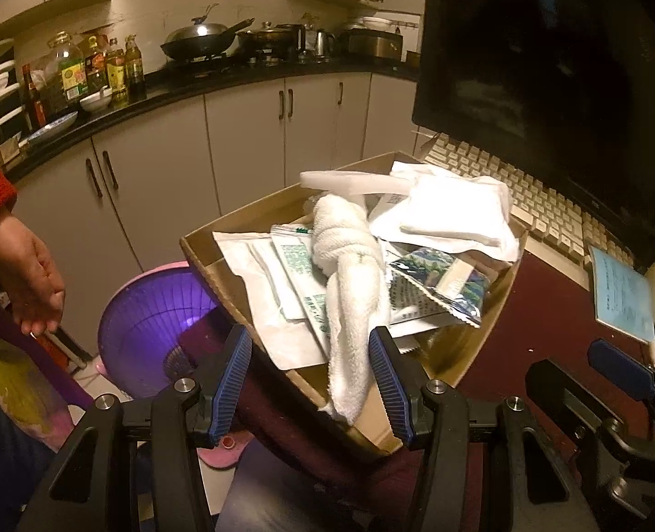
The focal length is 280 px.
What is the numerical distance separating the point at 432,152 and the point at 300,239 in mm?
273

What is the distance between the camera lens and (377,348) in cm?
10.7

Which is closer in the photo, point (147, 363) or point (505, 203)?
point (505, 203)

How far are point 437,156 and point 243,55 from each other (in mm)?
1122

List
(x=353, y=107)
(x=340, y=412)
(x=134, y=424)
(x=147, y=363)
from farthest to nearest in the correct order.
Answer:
(x=353, y=107)
(x=147, y=363)
(x=340, y=412)
(x=134, y=424)

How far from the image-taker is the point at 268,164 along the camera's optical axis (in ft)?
3.585

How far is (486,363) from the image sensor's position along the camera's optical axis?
183 millimetres

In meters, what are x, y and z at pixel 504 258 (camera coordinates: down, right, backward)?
(-0.005, 0.132, -0.181)

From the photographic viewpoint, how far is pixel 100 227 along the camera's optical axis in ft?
2.126

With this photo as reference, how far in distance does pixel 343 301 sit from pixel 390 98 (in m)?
1.595

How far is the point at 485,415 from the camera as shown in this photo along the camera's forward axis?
0.071 metres

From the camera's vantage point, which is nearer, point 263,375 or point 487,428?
point 487,428

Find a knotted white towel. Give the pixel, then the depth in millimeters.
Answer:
(349, 286), 152 millimeters

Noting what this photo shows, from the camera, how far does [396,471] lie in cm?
13.0

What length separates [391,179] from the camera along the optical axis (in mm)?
229

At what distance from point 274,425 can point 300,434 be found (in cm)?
1.7

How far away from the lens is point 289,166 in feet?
3.929

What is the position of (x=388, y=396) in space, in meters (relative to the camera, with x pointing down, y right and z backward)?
(0.045, 0.022, -0.089)

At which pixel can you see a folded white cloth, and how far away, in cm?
(454, 218), 20.7 cm

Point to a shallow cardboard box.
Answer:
(207,259)

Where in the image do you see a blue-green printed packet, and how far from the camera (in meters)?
[440,282], 0.161 meters

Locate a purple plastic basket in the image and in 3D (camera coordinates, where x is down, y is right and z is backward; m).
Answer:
(152,332), at (0.110, -0.286, -0.394)
